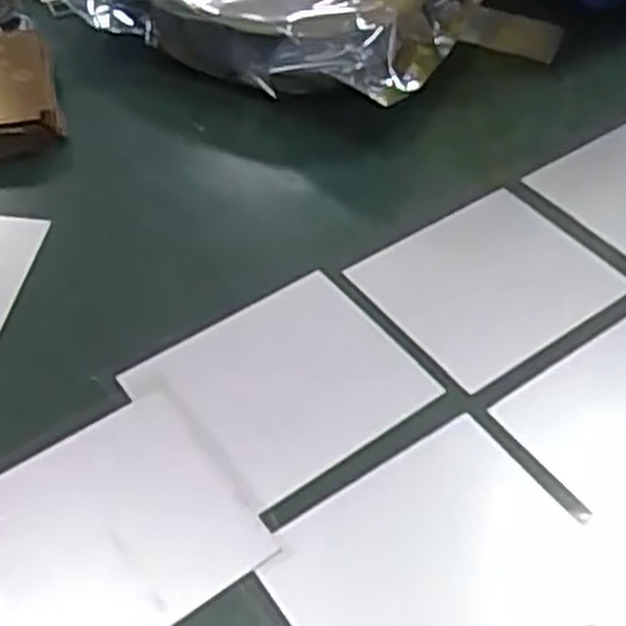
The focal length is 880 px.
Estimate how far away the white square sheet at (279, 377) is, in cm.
34.1
